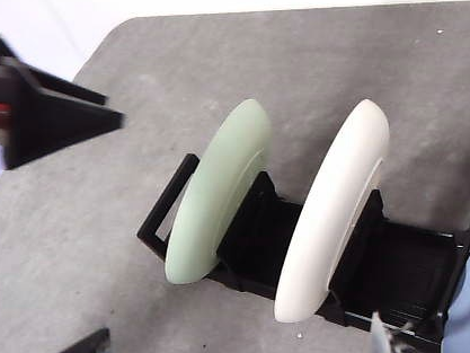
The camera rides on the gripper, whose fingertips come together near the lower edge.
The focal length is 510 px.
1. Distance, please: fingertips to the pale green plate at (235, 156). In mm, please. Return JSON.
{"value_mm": 320}
